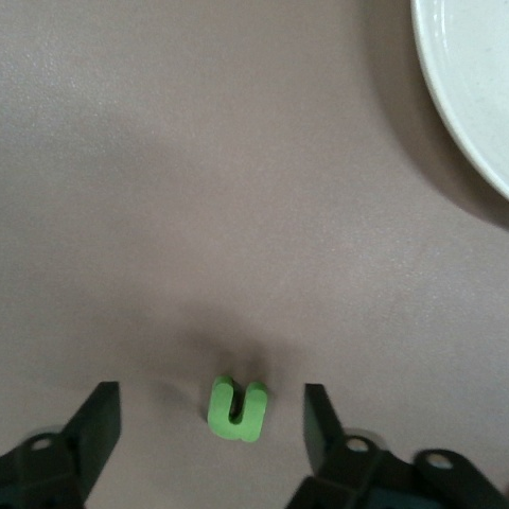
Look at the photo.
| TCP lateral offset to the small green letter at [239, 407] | Right by 1 centimeter. |
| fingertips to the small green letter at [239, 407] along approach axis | 1 centimeter. |
